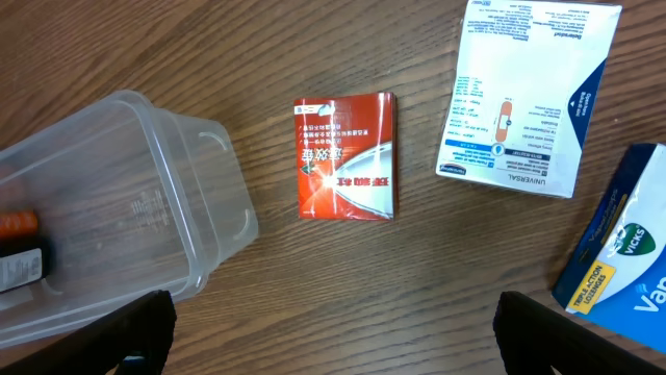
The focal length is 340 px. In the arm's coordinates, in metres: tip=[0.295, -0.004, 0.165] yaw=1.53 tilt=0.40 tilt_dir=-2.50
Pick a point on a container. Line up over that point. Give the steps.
Container: pixel (126, 176)
Where the gripper would land: (384, 212)
Offset right in the picture ≈ -0.258 m
Offset up in the picture ≈ 0.013 m
Picture right, in the arm's axes = (cos(yaw), sin(yaw)) = (cos(1.53), sin(1.53)) = (0.041, 0.999)
Picture up, in the arm's axes = (-sin(yaw), cos(yaw)) = (-0.999, 0.041)
Move = offset right · picture right + offset up · picture up = -0.258 · (0.041, 0.999) + 0.013 · (-0.999, 0.041) = (-0.024, -0.257) m
Target = tip + move = (0.295, -0.004) + (-0.024, -0.257) = (0.271, -0.261) m
Length of the move = √((-0.024)² + (-0.257)²) = 0.258 m
Already lined up (within 0.02 m)? 0.258 ≥ 0.02, so no
